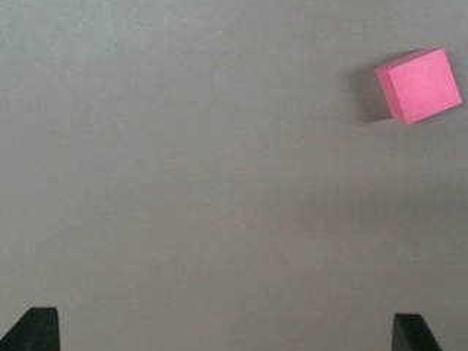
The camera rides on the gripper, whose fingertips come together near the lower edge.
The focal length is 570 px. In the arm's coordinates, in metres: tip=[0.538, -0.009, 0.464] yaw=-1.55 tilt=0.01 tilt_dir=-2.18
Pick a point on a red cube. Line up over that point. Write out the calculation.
Red cube: pixel (419, 87)
Going straight down, the gripper lands at: (250, 147)
Offset right in the picture ≈ 0.170 m
Offset up in the picture ≈ 0.064 m
Picture right, in the arm's axes = (cos(yaw), sin(yaw)) = (cos(-1.55), sin(-1.55)) = (0.021, -1.000)
Picture up, in the arm's axes = (-sin(yaw), cos(yaw)) = (1.000, 0.021)
Move = offset right × picture right + offset up × picture up = 0.170 × (0.021, -1.000) + 0.064 × (1.000, 0.021) = (0.068, -0.169) m
Target = tip + move = (0.538, -0.009) + (0.068, -0.169) = (0.606, -0.178) m
Length of the move = √(0.068² + (-0.169)²) = 0.182 m
Already lined up (within 0.02 m)? 0.182 ≥ 0.02, so no
